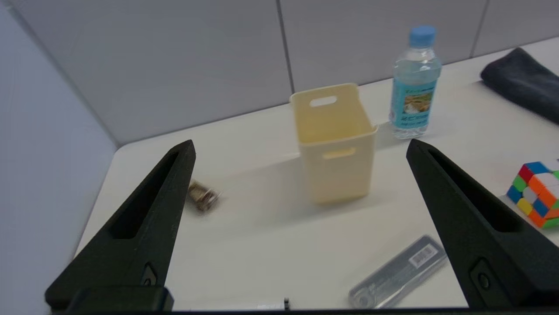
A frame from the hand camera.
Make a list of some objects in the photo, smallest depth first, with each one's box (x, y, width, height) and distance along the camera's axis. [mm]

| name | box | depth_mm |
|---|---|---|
| colorful puzzle cube | [507, 160, 52, 68] | 328 |
| plastic water bottle | [389, 26, 53, 113] | 397 |
| small brown object | [188, 180, 32, 32] | 437 |
| beige plastic basket | [290, 84, 88, 119] | 471 |
| dark gray cloth | [481, 48, 78, 76] | 502 |

